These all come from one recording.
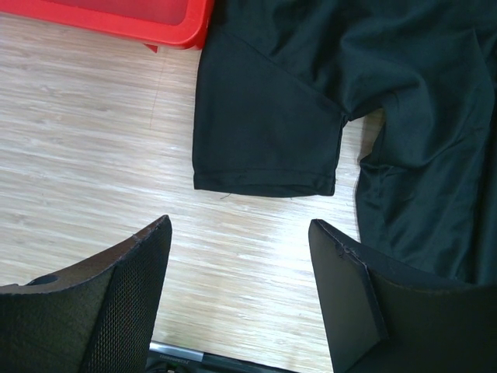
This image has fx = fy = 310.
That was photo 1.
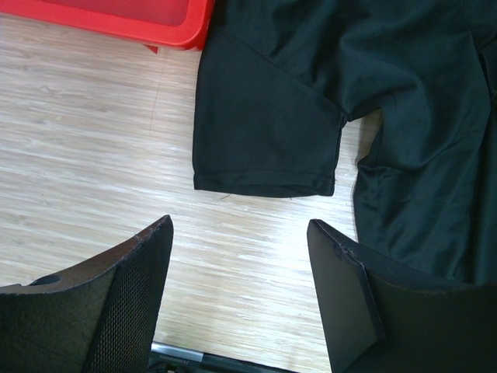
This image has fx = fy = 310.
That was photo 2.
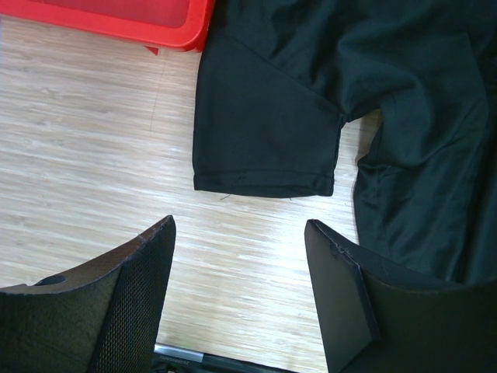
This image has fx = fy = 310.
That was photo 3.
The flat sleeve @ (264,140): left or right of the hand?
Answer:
Right.
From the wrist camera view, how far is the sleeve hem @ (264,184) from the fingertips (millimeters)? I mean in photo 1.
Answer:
About 150 mm.
